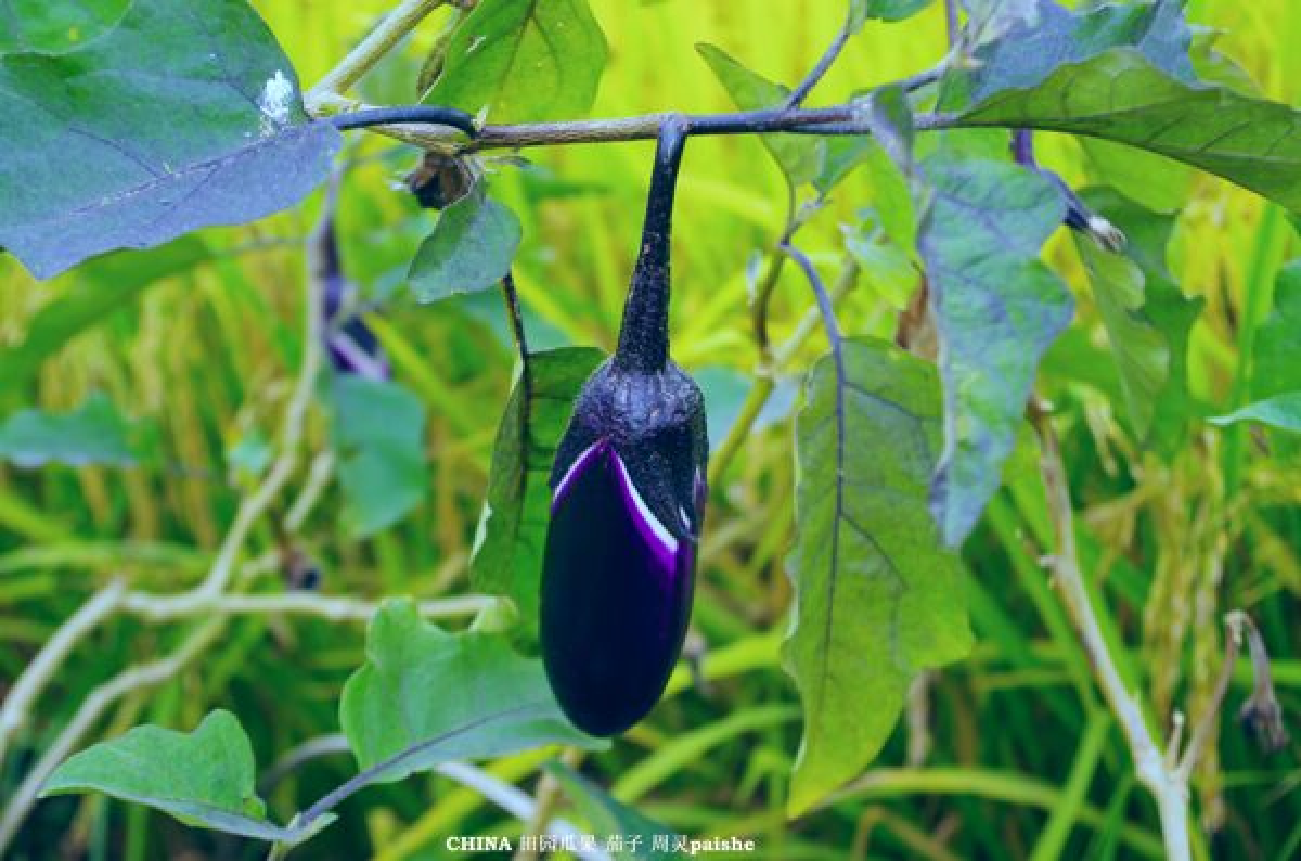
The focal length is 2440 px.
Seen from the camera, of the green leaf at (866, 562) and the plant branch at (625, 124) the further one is the green leaf.
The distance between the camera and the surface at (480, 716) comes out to 808 millimetres.
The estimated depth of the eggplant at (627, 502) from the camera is 633 millimetres.
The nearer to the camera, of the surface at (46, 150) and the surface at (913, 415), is the surface at (46, 150).
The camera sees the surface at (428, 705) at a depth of 808 millimetres.
